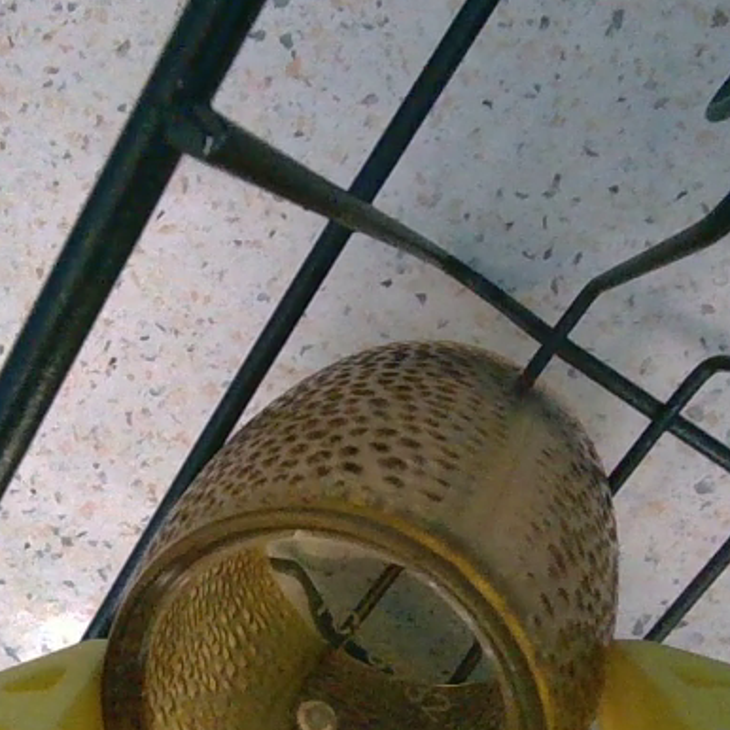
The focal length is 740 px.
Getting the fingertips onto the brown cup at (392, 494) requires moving 3 mm to the right, 28 mm up and 0 mm forward.
